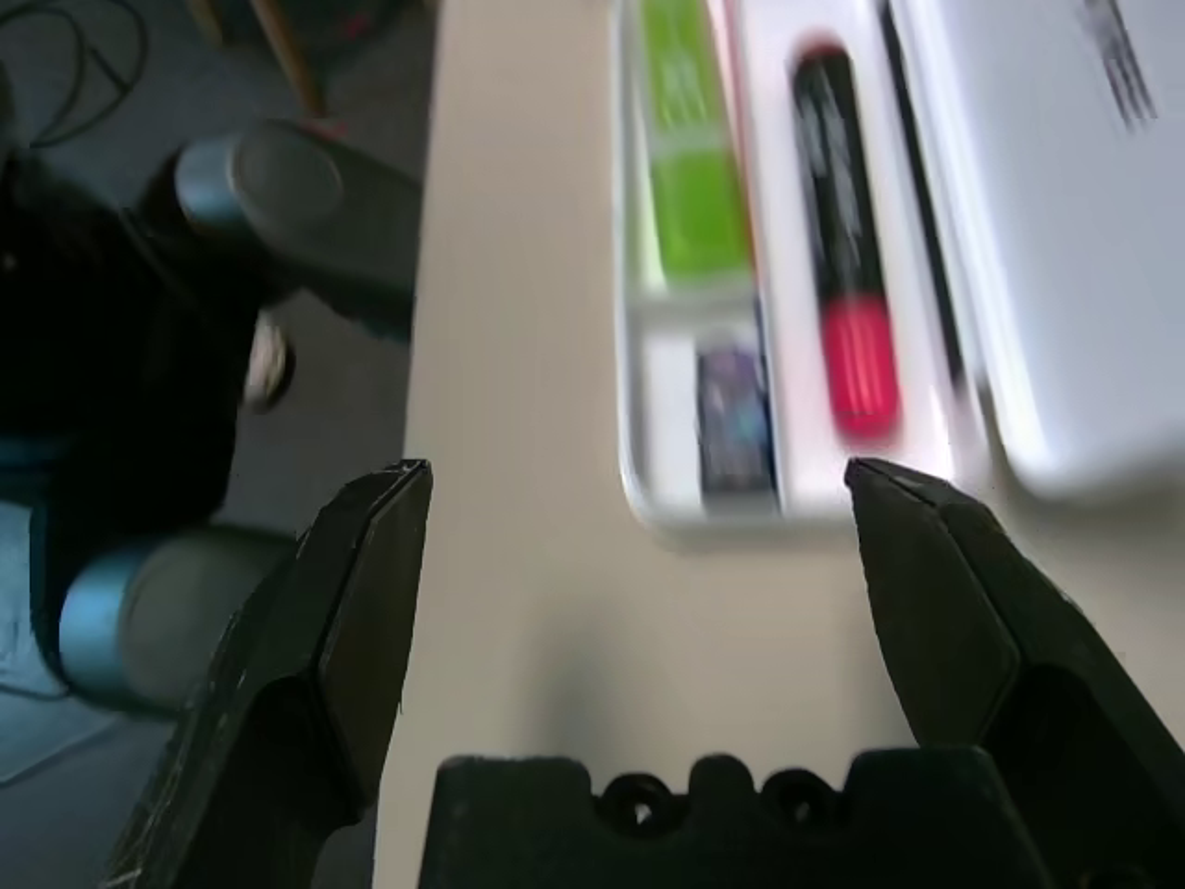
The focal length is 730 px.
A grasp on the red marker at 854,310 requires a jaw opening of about 0.6 inches.
